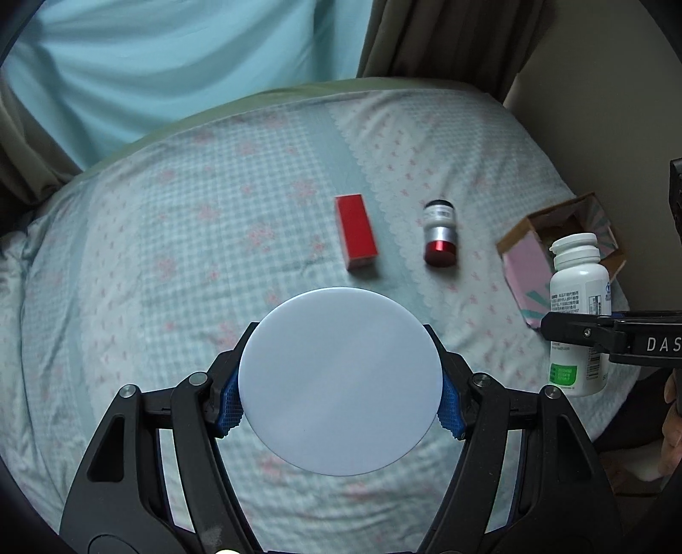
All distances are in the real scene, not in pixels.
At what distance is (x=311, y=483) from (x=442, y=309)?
308 mm

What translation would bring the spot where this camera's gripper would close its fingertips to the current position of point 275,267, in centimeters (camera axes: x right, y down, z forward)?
(-9.3, -2.8, 24.0)

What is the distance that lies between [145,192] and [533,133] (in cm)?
118.3

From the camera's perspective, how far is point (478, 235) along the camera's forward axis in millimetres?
415

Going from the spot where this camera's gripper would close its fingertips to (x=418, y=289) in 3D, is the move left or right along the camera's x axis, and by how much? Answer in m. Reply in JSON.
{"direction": "right", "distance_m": 0.115}

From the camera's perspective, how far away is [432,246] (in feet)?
1.195

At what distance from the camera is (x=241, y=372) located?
0.076 metres

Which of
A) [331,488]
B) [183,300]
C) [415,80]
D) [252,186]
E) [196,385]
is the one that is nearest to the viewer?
[196,385]

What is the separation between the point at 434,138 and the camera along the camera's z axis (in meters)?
0.504

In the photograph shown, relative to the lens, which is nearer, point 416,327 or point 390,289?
point 416,327

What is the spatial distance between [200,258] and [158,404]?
348 millimetres

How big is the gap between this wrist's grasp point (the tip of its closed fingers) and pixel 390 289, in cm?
25.2

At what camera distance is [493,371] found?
0.324 meters

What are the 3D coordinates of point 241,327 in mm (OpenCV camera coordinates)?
(-135, 88, 333)

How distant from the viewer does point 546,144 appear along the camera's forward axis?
647 mm

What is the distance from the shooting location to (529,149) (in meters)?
0.535

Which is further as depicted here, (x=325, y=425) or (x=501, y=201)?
(x=501, y=201)

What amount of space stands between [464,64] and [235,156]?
830mm

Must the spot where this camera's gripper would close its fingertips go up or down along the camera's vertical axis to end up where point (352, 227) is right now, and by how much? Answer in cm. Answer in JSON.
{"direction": "up", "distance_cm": 8.3}

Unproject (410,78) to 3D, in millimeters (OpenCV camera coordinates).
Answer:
(209, -551, 626)

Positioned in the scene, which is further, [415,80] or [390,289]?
[415,80]

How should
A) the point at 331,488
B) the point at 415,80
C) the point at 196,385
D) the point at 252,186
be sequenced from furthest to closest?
1. the point at 415,80
2. the point at 252,186
3. the point at 331,488
4. the point at 196,385

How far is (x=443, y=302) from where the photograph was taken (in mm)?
369

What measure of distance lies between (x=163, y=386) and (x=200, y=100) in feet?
2.724

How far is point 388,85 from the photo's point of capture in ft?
1.891

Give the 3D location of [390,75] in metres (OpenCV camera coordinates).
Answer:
(0.156, -0.584, 0.659)

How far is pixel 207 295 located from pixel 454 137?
23.05 inches
